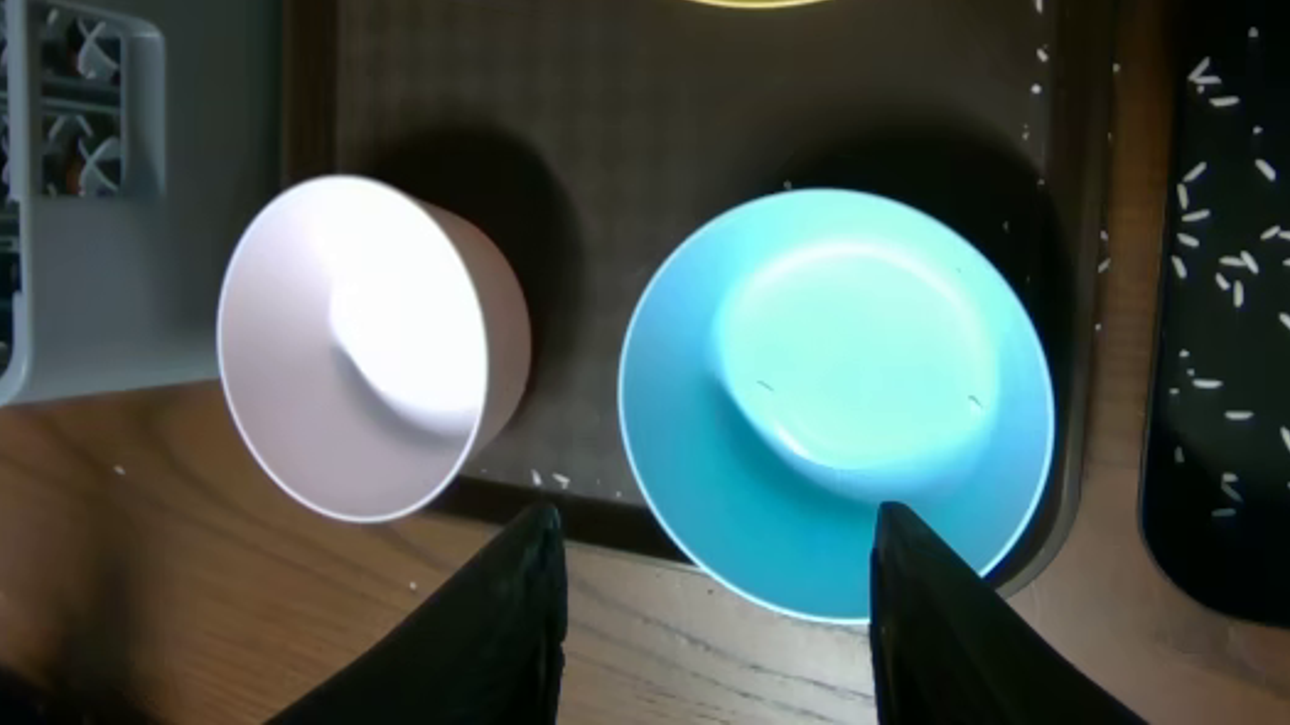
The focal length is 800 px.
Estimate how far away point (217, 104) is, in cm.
30.4
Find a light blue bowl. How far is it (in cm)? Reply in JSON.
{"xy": [831, 384], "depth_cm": 26.1}
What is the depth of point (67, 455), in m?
0.399
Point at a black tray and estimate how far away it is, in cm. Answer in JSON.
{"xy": [586, 109], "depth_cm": 28.8}
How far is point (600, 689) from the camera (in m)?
0.303
